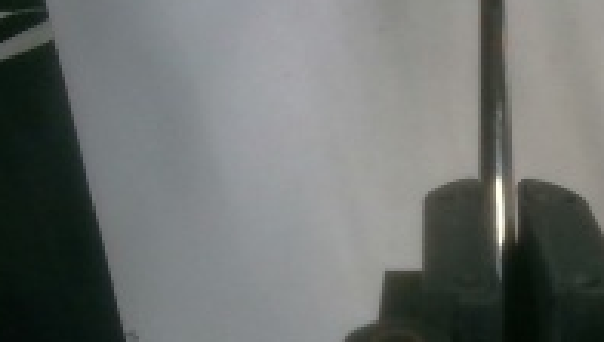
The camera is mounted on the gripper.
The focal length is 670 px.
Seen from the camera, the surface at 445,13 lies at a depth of 0.190 m.
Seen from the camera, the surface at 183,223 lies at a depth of 0.189 m.
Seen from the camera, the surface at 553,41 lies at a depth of 0.185 m.
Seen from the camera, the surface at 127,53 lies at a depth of 0.199 m.
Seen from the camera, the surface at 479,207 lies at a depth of 0.091 m.
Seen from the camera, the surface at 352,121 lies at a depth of 0.188 m.
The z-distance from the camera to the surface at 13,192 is 0.263 m.
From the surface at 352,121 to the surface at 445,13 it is 0.041 m.
